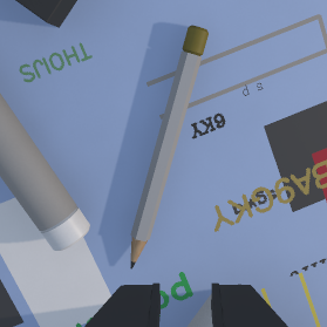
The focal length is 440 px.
### Estimate the true distance between the pencil seen at (168, 139) and the point at (242, 117).
1) 2 centimetres 2) 3 centimetres 3) 1 centimetre
2

### Out of the point at (96, 299) and the point at (53, 180), which one is the farther away?
1) the point at (96, 299) 2) the point at (53, 180)
1

### How far is the pencil seen at (168, 139) from where the picture was taken?
1) 18 centimetres 2) 12 centimetres
1

### Could you tell me how far apart the point at (260, 124) and the point at (53, 180) really are?
1) 19 centimetres 2) 41 centimetres 3) 9 centimetres
3

### Range to the point at (260, 124)?
1) 6 centimetres 2) 19 centimetres 3) 11 centimetres 4) 4 centimetres
2

### Does the point at (242, 117) lie beyond 40 centimetres of the camera?
1) No 2) Yes
1

### Let me know the depth of the point at (134, 15).
1) 29 centimetres 2) 17 centimetres
2

### What's the depth of the point at (325, 147) in this frame?
1) 19 centimetres 2) 29 centimetres
1

